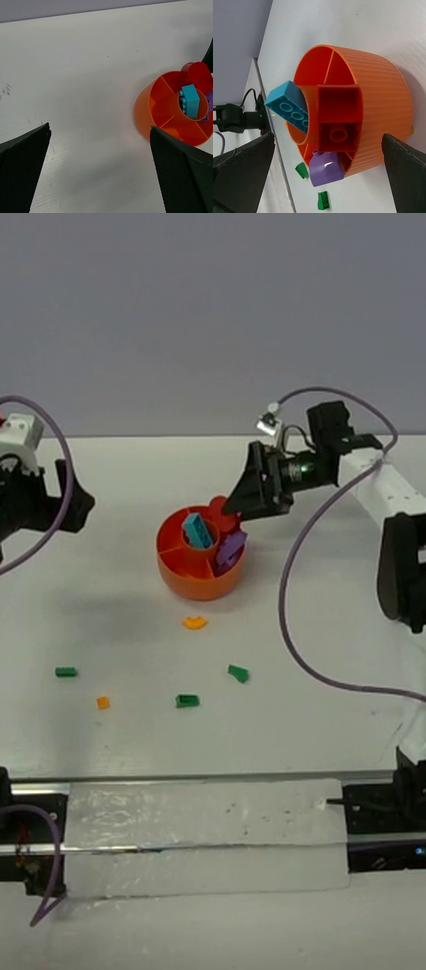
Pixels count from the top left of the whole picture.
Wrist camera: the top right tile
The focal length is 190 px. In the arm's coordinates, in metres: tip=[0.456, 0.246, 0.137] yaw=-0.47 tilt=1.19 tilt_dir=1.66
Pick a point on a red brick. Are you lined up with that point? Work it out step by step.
Red brick: pixel (339, 117)
Spot straight below the gripper: (327, 136)
Error right in the picture ≈ 0.016 m
Error up in the picture ≈ 0.016 m
Picture right, in the arm's axes = (cos(yaw), sin(yaw)) = (cos(-0.47), sin(-0.47)) = (0.892, -0.453)
Picture up, in the arm's axes = (-sin(yaw), cos(yaw)) = (0.453, 0.892)
Move = error right × picture right + error up × picture up = 0.016 × (0.892, -0.453) + 0.016 × (0.453, 0.892) = (0.022, 0.007) m
Goal = tip + move = (0.456, 0.246) + (0.022, 0.007) = (0.478, 0.253) m
Length of the move = √(0.022² + 0.007²) = 0.023 m
Lined up (within 0.02 m)? 0.023 ≥ 0.02, so no
